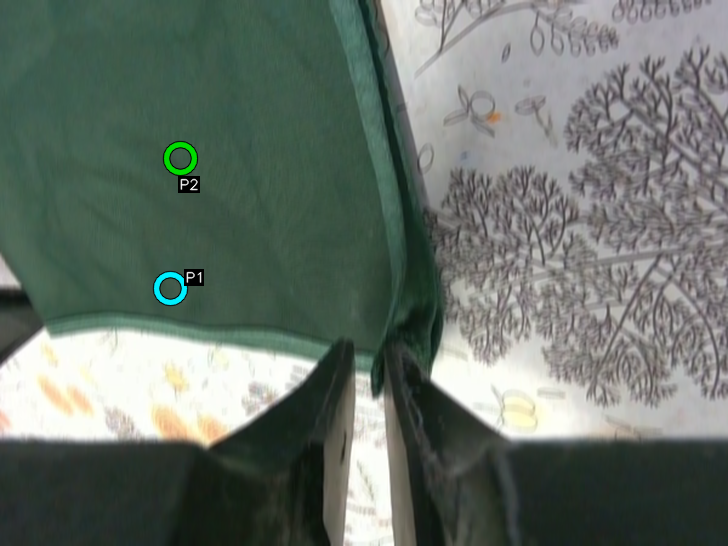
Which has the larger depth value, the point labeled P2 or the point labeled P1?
point labeled P1

